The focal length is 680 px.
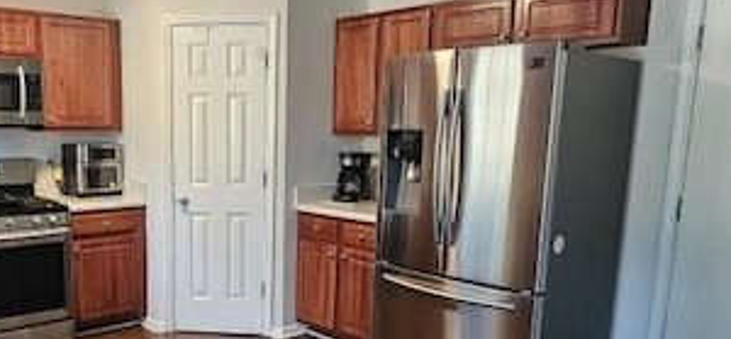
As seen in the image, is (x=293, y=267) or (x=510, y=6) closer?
(x=510, y=6)

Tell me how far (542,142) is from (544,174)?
0.13m

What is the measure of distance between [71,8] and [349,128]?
203cm

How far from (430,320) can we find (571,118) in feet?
3.62

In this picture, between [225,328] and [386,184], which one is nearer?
[386,184]

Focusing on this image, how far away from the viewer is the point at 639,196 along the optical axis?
3.59 meters

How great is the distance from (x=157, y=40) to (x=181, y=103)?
0.42 metres

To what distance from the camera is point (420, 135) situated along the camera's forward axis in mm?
3383

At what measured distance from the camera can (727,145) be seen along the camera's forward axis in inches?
132

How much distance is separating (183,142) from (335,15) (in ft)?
4.11

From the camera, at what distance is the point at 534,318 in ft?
10.1

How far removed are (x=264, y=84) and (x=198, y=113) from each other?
1.48 ft

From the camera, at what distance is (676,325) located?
350cm

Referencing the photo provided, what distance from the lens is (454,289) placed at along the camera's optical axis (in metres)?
3.28

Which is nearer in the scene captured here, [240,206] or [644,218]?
[644,218]

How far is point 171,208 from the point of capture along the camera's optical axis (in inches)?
166

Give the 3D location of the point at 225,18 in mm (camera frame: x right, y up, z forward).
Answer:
(-869, 918, 4136)

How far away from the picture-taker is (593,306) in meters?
3.46

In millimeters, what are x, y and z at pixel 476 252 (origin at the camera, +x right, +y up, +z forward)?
(470, -380, 3201)

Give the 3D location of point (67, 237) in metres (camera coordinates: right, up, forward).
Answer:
(-1.79, -0.40, 3.79)

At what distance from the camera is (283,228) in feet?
14.0
